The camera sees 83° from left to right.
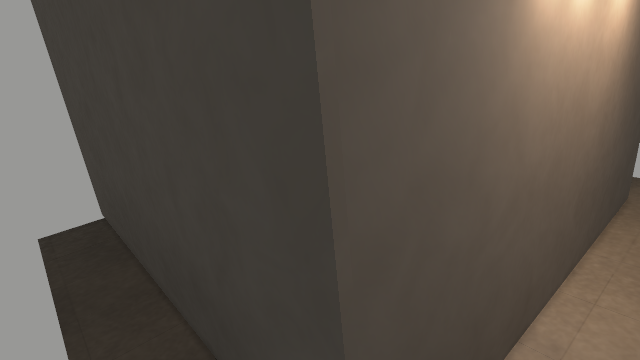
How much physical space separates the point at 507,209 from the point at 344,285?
953 millimetres

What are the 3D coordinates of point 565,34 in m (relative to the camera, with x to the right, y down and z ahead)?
(1.050, -0.622, 1.547)

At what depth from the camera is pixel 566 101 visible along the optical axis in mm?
1728

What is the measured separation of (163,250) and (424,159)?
1.89 meters

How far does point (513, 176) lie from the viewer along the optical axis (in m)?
1.48

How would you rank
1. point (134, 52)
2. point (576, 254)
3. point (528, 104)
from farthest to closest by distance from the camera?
point (576, 254)
point (134, 52)
point (528, 104)

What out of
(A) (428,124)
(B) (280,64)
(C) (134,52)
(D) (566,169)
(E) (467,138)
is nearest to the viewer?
(B) (280,64)

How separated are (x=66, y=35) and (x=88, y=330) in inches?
82.93

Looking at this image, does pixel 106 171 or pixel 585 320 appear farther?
pixel 106 171

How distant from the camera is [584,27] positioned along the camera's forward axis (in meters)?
1.69

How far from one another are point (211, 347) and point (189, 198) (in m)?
1.03

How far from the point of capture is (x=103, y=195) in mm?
3739

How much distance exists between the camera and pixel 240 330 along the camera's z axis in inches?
62.35

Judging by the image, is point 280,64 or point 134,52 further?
point 134,52

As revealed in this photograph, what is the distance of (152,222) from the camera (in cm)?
230.8

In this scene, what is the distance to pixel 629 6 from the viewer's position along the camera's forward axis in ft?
6.97

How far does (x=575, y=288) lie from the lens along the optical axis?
234.1cm

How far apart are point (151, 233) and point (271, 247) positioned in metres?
1.66

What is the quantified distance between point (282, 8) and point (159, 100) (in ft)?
3.15

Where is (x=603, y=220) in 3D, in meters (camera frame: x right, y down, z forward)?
(2.257, 0.322, 2.879)

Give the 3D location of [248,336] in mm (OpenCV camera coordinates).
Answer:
(-301, 660, 1525)

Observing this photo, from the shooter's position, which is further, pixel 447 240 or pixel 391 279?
pixel 447 240

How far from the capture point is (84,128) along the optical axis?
11.015 ft
